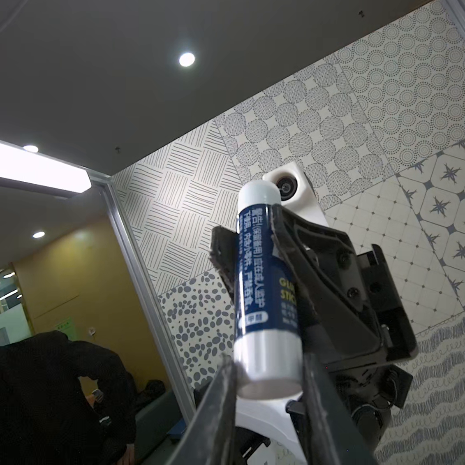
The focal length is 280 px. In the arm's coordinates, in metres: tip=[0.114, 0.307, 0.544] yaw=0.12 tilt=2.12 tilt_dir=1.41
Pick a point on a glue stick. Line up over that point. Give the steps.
Glue stick: pixel (268, 347)
Going straight down, the gripper lands at: (268, 370)
Gap right in the picture: about 0.004 m
Gap up in the picture: about -0.009 m, ignoring height (the point only appears above the landing spot because of the viewpoint)
Picture right, in the arm's axes = (cos(yaw), sin(yaw)) = (cos(0.12), sin(0.12)) = (0.993, 0.120)
Picture up, in the arm's axes = (-sin(yaw), cos(yaw)) = (-0.120, 0.993)
Move = gap right * picture right + gap up * picture up = 0.004 * (0.993, 0.120) + (-0.009) * (-0.120, 0.993) = (0.005, -0.008) m
Goal = tip + move = (0.114, 0.307) + (0.005, -0.008) = (0.119, 0.299) m
Distance to move = sqrt(0.005^2 + (-0.008)^2) = 0.009 m
Already lined up (within 0.02 m)? 0.009 < 0.02, so yes
